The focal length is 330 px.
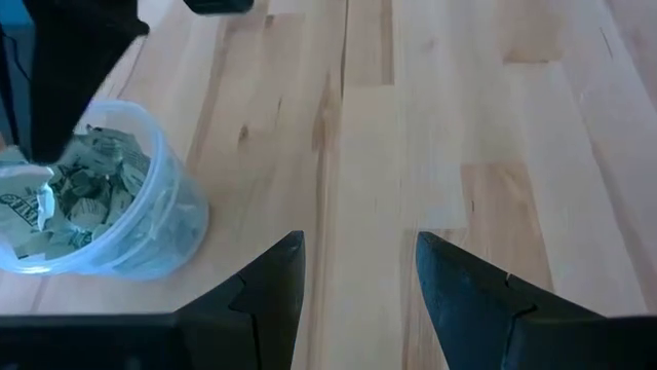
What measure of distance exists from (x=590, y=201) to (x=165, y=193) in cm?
25.6

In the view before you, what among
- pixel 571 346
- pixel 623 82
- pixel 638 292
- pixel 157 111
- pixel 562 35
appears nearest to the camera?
pixel 571 346

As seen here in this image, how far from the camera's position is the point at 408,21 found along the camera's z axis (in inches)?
12.21

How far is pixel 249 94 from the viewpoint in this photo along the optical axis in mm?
303

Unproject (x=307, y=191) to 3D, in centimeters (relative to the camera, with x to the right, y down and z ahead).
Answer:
(-1.8, 0.3, 24.8)

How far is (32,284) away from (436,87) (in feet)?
1.155

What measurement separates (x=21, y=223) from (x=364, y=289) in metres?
0.193

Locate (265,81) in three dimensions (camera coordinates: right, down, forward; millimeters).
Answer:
(-61, -98, 307)

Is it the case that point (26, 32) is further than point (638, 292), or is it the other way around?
point (638, 292)

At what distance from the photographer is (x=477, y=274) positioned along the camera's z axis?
2.91 inches

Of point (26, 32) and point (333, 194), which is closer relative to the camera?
point (26, 32)

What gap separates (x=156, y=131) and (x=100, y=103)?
4.9cm

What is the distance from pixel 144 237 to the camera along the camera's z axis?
0.582ft

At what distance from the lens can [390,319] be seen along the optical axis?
199 millimetres

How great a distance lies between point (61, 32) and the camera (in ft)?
0.450

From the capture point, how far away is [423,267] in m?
0.099

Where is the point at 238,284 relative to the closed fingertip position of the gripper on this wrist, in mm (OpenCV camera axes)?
(-30, 1, -40)

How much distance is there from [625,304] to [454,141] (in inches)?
5.41

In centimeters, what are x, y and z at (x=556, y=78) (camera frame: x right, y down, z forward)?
(17.3, -8.4, 25.3)

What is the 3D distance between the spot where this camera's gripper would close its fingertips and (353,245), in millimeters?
115

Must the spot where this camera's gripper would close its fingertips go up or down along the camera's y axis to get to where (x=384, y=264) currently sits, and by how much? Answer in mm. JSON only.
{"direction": "down", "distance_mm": 30}

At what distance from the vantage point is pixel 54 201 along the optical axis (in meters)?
0.171

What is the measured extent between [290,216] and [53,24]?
0.161m

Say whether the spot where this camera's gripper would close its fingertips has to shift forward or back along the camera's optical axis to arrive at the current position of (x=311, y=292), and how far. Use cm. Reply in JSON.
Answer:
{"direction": "forward", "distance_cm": 10.5}

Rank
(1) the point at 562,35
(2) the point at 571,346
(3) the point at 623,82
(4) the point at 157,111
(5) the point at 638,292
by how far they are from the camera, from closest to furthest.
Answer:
(2) the point at 571,346 → (5) the point at 638,292 → (3) the point at 623,82 → (1) the point at 562,35 → (4) the point at 157,111

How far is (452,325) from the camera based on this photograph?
81 mm
